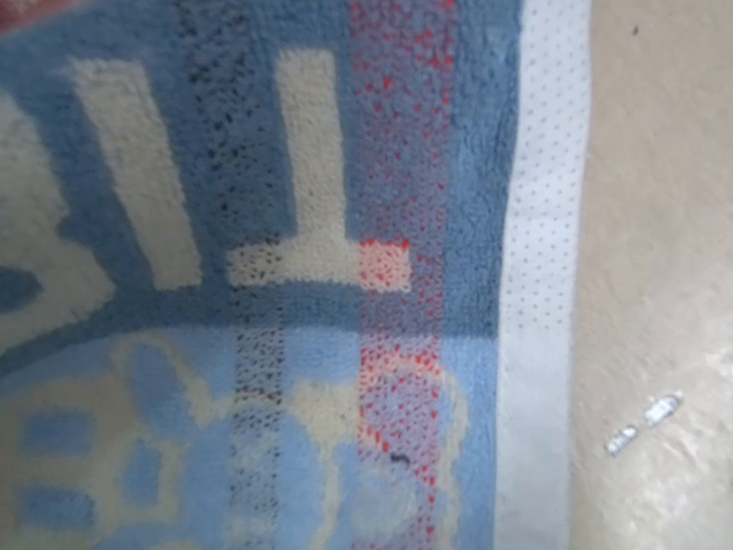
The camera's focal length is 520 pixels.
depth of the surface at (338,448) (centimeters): 11
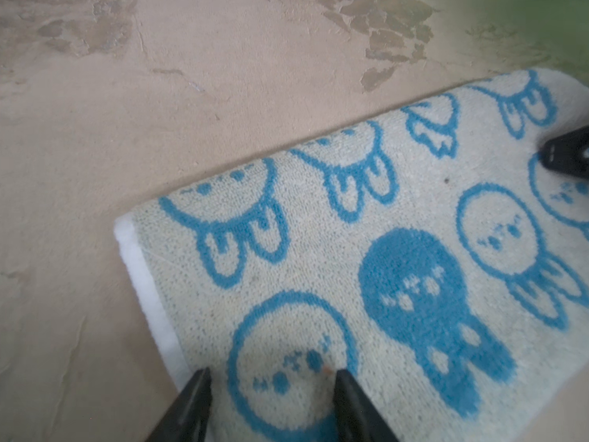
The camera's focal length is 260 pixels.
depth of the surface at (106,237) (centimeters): 11
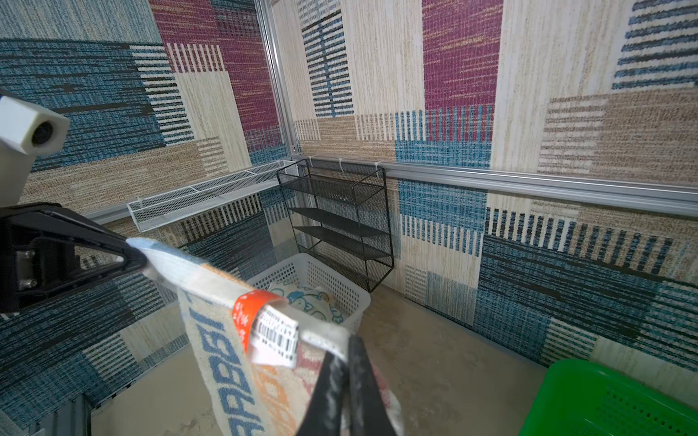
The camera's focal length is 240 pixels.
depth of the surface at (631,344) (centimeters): 43
